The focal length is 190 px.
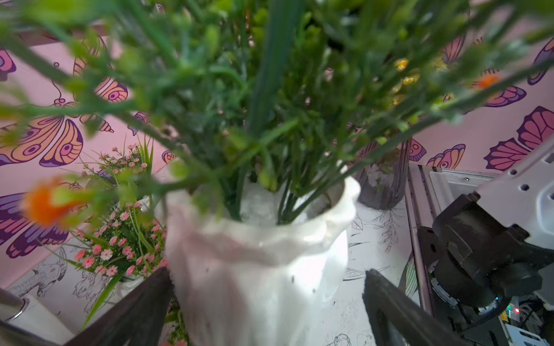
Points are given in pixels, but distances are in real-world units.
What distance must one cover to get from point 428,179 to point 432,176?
0.76 inches

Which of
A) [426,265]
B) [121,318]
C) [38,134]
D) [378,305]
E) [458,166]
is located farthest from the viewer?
[458,166]

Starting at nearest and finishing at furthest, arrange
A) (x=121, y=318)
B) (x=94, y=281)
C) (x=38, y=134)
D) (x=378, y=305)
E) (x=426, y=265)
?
1. (x=121, y=318)
2. (x=378, y=305)
3. (x=426, y=265)
4. (x=94, y=281)
5. (x=38, y=134)

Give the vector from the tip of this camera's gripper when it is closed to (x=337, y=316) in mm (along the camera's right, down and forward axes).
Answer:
(103, 153, 190)

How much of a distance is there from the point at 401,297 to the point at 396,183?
1.287 ft

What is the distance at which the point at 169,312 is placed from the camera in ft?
0.653

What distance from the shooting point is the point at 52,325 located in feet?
0.871

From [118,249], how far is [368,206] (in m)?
0.454

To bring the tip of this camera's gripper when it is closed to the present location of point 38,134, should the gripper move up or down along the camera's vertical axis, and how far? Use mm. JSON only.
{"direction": "up", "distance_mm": 121}

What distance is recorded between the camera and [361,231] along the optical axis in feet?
1.274

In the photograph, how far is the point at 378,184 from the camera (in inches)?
16.01

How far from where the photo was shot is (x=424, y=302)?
287 millimetres

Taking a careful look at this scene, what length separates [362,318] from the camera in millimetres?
281

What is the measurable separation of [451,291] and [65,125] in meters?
0.809

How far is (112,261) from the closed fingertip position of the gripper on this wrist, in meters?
0.232

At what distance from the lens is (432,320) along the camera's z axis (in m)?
0.066

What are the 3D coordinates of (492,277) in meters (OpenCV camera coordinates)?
(0.261, 0.118, 0.225)

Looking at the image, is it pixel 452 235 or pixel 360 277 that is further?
pixel 360 277

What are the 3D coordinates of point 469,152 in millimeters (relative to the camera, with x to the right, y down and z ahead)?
(494, -38, 473)

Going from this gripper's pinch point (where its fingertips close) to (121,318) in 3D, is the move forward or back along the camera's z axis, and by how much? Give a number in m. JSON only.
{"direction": "back", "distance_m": 0.035}

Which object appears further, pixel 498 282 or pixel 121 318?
pixel 498 282

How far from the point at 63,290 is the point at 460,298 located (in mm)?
663

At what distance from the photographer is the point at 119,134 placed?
22.18 inches

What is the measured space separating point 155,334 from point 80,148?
0.605m

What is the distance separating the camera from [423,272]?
31.8 centimetres

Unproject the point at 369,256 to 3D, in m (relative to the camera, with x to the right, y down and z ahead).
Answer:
(0.183, 0.147, 0.349)

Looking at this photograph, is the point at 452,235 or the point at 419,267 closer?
the point at 452,235
